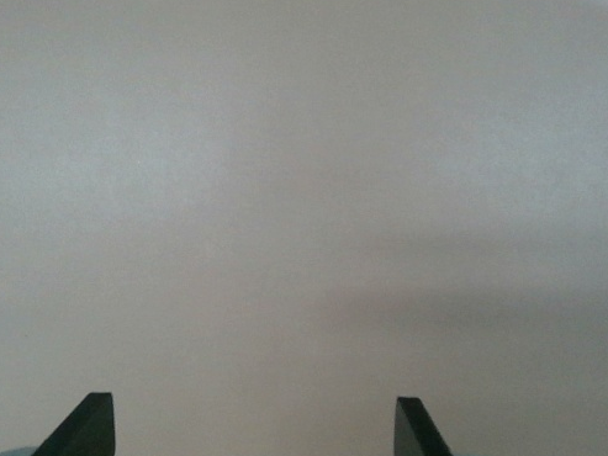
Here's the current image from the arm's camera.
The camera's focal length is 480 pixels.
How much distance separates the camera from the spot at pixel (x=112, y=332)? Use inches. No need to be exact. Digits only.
24
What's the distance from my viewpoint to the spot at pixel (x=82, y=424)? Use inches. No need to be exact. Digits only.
5
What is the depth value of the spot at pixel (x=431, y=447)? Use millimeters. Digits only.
118
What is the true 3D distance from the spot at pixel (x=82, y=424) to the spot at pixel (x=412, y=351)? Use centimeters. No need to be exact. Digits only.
55
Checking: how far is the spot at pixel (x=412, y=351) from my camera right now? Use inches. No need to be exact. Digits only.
25
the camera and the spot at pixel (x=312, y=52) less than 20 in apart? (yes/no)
no
